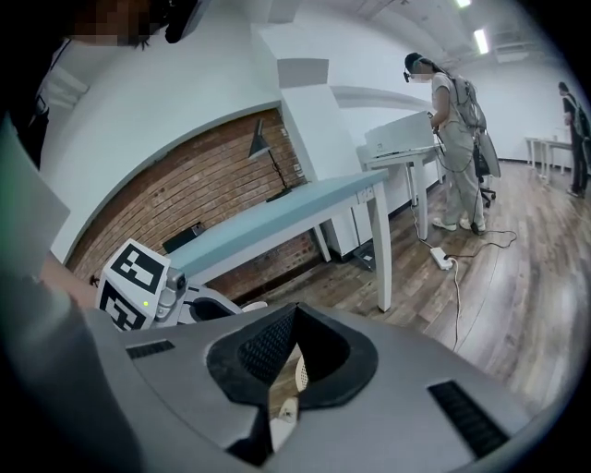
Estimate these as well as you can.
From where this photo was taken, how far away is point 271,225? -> ~32.0 cm
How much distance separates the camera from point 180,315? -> ~12.2 cm
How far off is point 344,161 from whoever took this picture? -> ~98.4 cm
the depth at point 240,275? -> ~114.5 cm
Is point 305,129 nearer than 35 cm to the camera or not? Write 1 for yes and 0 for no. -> 0
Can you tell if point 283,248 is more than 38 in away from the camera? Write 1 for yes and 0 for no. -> 1
